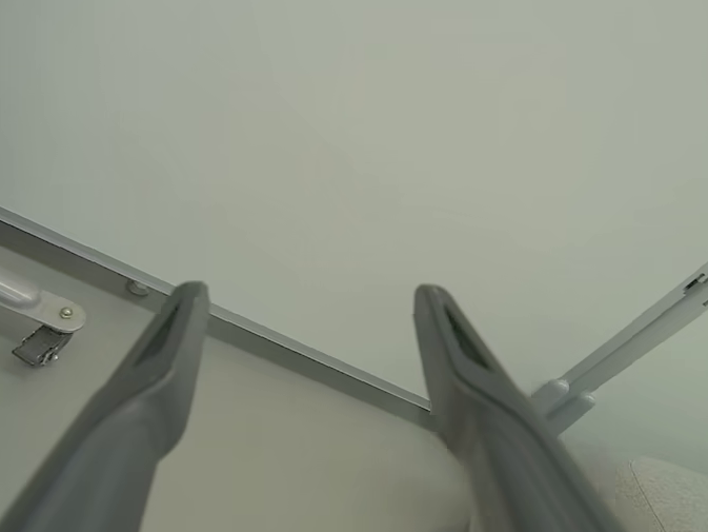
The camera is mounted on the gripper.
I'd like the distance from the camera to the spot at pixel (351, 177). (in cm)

63.2 centimeters

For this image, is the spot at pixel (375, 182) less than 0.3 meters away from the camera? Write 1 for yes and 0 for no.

0

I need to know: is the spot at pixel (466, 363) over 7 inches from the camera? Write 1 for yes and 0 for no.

0

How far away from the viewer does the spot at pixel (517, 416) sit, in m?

0.076 meters

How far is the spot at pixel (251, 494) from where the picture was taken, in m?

0.640 meters

